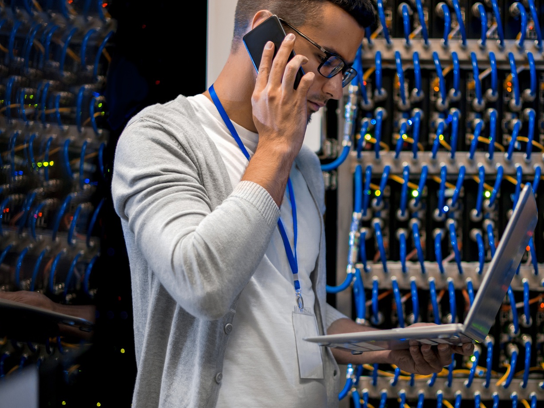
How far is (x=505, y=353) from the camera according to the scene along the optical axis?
2.05 metres

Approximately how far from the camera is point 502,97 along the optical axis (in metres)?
2.07

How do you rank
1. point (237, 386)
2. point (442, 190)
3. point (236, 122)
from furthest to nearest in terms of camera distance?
point (442, 190)
point (236, 122)
point (237, 386)

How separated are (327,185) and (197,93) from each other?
623 mm

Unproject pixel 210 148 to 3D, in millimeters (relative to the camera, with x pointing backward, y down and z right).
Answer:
(-1168, -121, -133)

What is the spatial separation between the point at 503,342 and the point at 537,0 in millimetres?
1357

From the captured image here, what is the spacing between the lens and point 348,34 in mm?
1256

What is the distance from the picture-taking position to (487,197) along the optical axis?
2.05 meters

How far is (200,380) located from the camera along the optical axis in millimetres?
1048

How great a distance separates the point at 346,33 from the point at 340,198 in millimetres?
920

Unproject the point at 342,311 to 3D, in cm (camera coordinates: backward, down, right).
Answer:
(-208, 42, 28)

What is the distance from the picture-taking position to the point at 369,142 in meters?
2.10

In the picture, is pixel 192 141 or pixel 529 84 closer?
pixel 192 141

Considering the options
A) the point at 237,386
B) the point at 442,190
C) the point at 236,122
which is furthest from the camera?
the point at 442,190

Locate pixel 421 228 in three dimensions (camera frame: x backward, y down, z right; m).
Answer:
(-2.08, 0.10, 0.59)

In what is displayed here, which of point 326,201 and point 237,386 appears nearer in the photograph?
point 237,386

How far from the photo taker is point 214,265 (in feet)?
3.02

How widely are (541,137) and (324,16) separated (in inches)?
50.2

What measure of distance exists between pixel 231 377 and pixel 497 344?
1.38 meters

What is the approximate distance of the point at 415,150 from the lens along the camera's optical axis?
6.64 ft

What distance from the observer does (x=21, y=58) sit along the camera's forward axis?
1.92 meters

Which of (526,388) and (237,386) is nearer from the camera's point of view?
(237,386)

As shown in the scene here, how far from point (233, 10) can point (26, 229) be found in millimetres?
1093
